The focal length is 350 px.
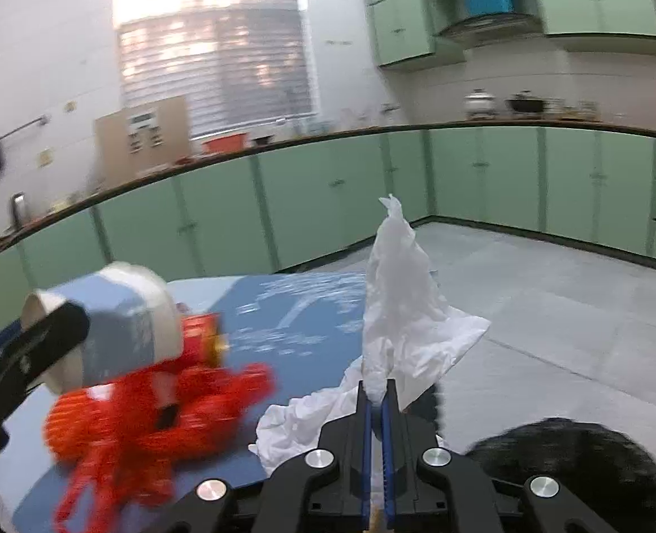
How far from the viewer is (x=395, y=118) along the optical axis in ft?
9.56

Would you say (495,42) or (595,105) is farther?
(495,42)

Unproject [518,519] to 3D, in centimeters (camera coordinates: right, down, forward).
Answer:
(4.2, 5.7, 5.4)

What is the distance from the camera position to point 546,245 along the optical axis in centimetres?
187.3

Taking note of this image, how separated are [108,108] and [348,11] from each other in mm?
2085

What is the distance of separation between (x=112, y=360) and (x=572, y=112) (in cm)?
237.4

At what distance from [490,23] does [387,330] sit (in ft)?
8.40

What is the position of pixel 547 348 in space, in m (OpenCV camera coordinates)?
(0.762, 0.276, 1.008)

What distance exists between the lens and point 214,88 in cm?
207.7

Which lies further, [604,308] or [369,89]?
[369,89]

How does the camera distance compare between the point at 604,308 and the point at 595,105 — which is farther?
the point at 595,105

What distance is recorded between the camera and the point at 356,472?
0.08 metres

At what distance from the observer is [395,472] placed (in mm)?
75

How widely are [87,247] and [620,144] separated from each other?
109.55 inches

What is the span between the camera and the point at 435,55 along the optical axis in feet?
7.57

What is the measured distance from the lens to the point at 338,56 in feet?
8.29

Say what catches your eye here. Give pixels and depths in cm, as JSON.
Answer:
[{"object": "blue table", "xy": [290, 312], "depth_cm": 48.4}, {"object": "crumpled white tissue", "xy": [403, 312], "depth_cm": 14.3}, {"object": "black-lined trash bin", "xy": [590, 476], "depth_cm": 34.5}]

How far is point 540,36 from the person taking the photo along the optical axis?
180.9cm
